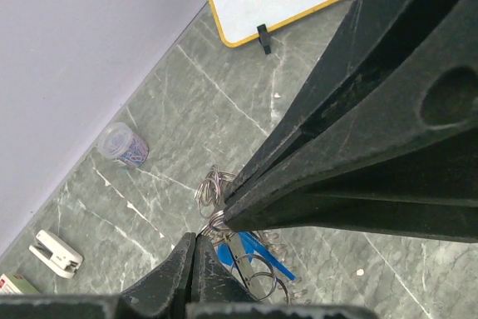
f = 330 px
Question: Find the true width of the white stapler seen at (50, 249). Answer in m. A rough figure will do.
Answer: 0.04 metres

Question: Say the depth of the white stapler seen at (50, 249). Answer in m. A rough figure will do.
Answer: 0.51 metres

